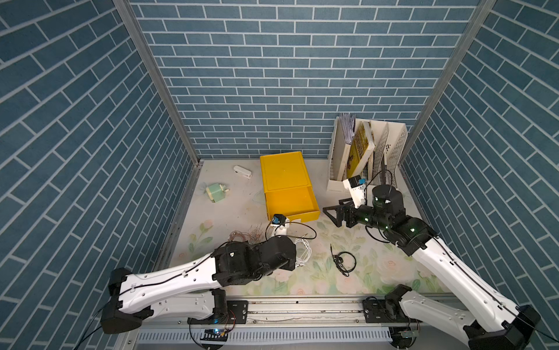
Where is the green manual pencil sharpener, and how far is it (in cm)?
(216, 191), 99.7 cm
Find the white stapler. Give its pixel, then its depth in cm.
(238, 169), 115.1 cm
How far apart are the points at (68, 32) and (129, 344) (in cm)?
91.8
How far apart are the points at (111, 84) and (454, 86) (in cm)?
125.4
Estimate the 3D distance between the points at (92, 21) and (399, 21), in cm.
96.6
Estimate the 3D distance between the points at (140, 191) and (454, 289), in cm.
99.0
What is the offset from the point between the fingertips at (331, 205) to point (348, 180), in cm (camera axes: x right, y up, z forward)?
3.3, 8.6, -8.1
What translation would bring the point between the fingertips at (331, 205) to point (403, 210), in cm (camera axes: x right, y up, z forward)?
15.1, 1.0, -17.4
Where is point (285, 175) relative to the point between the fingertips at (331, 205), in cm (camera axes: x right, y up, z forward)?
-16.0, 10.2, 15.4
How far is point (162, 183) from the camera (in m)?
0.952
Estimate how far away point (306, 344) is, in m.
0.698
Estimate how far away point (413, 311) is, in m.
0.604
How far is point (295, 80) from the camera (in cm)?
92.0
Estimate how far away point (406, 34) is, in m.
0.792
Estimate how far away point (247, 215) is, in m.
1.010
